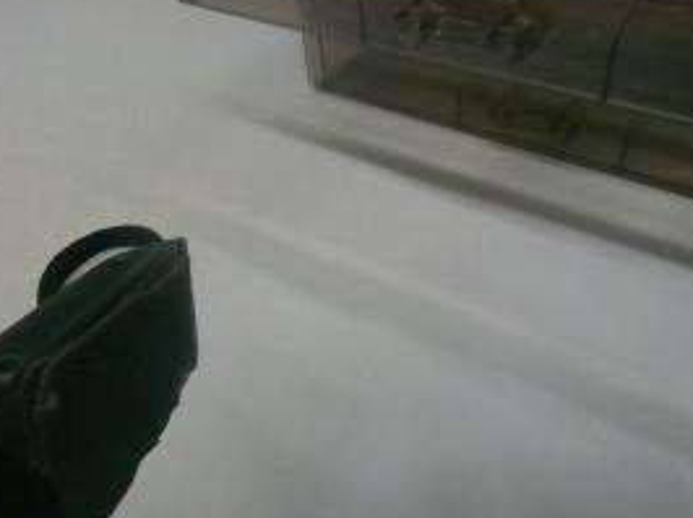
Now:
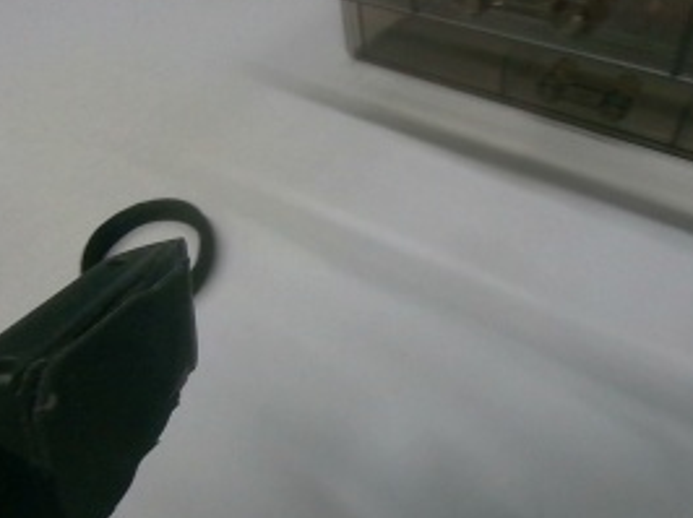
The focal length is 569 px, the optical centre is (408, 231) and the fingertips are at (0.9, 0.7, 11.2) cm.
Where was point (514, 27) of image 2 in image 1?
[457, 56]
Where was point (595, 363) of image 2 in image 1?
[555, 379]
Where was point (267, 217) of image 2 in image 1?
[228, 242]
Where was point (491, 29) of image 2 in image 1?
[437, 59]
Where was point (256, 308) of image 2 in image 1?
[217, 330]
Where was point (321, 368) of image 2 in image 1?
[284, 387]
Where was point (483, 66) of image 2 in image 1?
[439, 95]
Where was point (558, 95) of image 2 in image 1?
[509, 121]
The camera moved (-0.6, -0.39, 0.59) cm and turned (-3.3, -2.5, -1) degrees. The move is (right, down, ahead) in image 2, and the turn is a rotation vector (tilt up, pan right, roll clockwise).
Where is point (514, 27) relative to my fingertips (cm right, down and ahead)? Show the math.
Same point in image 1: (457, 56)
Lens distortion: small
Corrected for the turn = (457, 56) rotated by (3.3, 2.5, 1) degrees = (487, 20)
Shift in x = 487 - 514 = -27 px
Pixels from centre = 487 - 408 = 79 px
Depth = (focal length × move right - pixels from centre × move ahead) / shift = (569 × (-0.6) - 79 × 0.59) / (-27) = (-341.4 - 46.61) / (-27) = -388.01 / (-27) = 14.4 cm
Right of the camera = (x - centre x) × depth / focal length = (514 - 408) × 14.4 / 569 = 2.7 cm
Down from the camera = (y - centre y) × depth / focal length = (27 - 231) × 14.4 / 569 = -5.2 cm
From the fingertips = (right, down, depth) - fingertips = (2.7, -5.2, 14.4) - (0.9, 0.7, 11.2) = (1.8, -5.9, 3.2) cm
Between the fingers? no
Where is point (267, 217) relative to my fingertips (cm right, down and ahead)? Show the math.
Same point in image 1: (228, 242)
Lens distortion: small
Corrected for the turn = (228, 242) rotated by (3.3, 2.5, 1) degrees = (255, 206)
Shift in x = 255 - 267 = -12 px
Pixels from centre = 255 - 408 = -153 px
Depth = (focal length × move right - pixels from centre × move ahead) / shift = (569 × (-0.6) - (-153) × 0.59) / (-12) = (-341.4 - (-90.27)) / (-12) = -251.13 / (-12) = 20.9 cm
Right of the camera = (x - centre x) × depth / focal length = (267 - 408) × 20.9 / 569 = -5.2 cm
Down from the camera = (y - centre y) × depth / focal length = (217 - 231) × 20.9 / 569 = -0.5 cm
From the fingertips = (right, down, depth) - fingertips = (-5.2, -0.5, 20.9) - (0.9, 0.7, 11.2) = (-6.1, -1.2, 9.7) cm
Between the fingers? no
